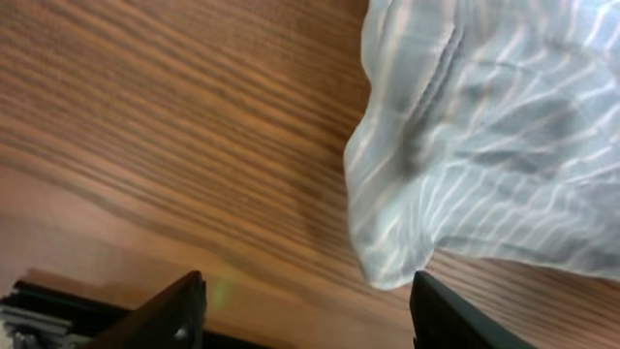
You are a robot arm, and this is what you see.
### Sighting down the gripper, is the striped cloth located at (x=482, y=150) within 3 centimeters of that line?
No.

